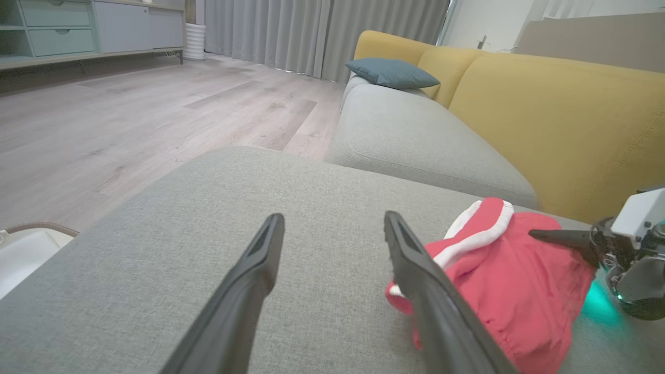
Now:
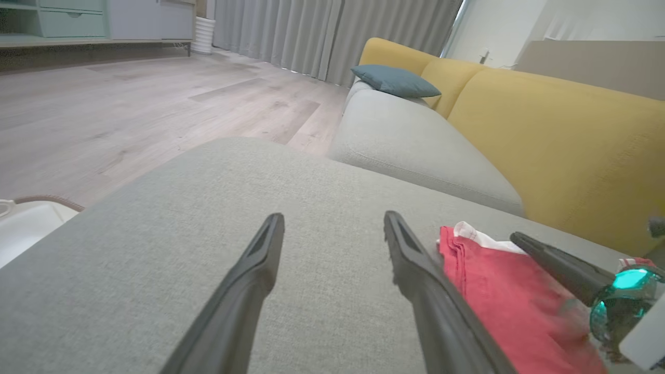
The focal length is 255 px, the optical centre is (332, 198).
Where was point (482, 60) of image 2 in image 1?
[479, 45]
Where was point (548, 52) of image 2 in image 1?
[549, 32]
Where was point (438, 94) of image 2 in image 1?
[437, 84]
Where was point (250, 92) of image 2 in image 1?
[245, 96]
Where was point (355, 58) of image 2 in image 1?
[349, 53]
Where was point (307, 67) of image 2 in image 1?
[301, 65]
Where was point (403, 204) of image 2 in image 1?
[412, 209]
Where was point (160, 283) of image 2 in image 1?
[147, 330]
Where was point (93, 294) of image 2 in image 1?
[73, 348]
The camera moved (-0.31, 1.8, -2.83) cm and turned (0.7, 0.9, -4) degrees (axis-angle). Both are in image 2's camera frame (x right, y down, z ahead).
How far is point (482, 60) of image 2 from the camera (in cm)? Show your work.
In image 1: (479, 45)
Lens distortion: small
Corrected for the turn = (479, 45) rotated by (-0.7, -0.9, 4) degrees = (483, 61)
Shift in x = 483 − 482 = 1 px, too small to triangulate
Estimated depth ≈ 201.6 cm
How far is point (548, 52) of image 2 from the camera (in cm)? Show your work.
In image 1: (549, 32)
Lens distortion: too large to triangulate
Estimated depth ≈ 129.0 cm
